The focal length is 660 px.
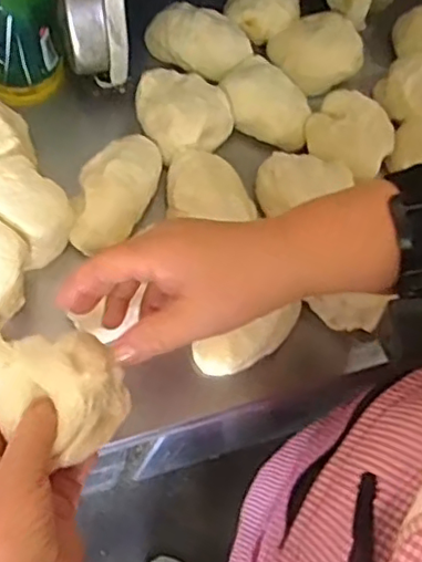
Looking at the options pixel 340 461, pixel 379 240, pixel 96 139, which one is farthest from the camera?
pixel 96 139

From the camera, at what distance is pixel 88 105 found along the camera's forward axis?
561 millimetres

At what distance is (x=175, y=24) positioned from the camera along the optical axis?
1.780 ft

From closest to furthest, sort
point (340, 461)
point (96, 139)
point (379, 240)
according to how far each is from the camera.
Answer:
point (379, 240), point (340, 461), point (96, 139)

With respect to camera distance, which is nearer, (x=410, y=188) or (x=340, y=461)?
(x=410, y=188)

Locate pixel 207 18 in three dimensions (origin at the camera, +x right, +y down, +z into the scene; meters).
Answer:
(-0.003, -0.225, 0.554)

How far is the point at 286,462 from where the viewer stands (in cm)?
56.8

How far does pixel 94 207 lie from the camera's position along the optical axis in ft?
1.560

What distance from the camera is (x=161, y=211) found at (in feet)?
1.705

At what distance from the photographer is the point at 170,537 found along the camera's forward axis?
120.3 cm

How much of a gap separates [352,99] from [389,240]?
24.3 centimetres

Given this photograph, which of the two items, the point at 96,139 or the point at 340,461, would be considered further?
the point at 96,139

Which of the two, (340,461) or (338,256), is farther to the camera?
(340,461)

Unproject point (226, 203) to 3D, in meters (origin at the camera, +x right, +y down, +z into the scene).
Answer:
(0.011, -0.059, 0.491)

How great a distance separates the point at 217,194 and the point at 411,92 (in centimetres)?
19.4

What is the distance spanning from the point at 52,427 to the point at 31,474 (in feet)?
0.106

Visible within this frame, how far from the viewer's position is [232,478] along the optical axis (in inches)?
48.54

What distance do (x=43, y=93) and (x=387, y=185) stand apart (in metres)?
0.314

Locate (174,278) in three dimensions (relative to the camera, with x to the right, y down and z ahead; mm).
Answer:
(-20, -2, 357)

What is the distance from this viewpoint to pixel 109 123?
23.38 inches

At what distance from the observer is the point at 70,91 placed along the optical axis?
0.545 meters

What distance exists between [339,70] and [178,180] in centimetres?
18.0

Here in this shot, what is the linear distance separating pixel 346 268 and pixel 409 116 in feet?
0.866
